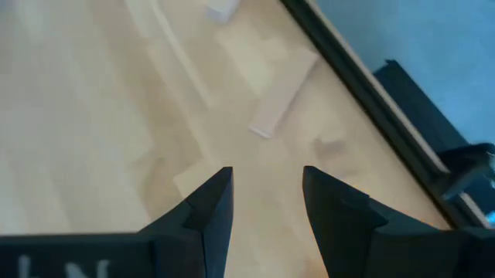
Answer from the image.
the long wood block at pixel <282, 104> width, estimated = 3 cm.
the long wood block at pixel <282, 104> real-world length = 12 cm.
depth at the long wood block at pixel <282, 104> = 31 cm.
